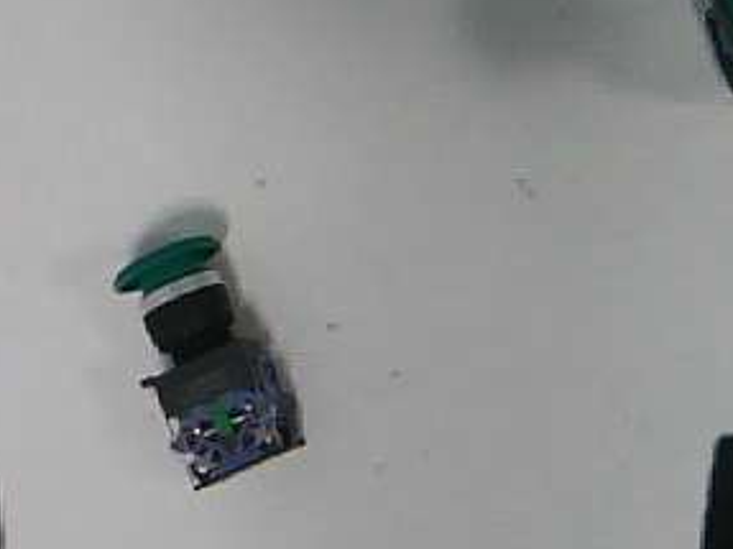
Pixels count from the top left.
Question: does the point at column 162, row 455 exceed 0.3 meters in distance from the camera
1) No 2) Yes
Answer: 2)

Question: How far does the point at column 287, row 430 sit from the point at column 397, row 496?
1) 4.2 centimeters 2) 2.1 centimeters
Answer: 1)

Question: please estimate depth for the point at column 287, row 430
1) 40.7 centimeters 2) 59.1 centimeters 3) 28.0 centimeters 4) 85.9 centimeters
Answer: 1)

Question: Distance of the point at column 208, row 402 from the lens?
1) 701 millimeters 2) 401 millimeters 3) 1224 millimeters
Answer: 2)

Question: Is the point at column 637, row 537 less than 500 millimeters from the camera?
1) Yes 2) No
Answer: 1)

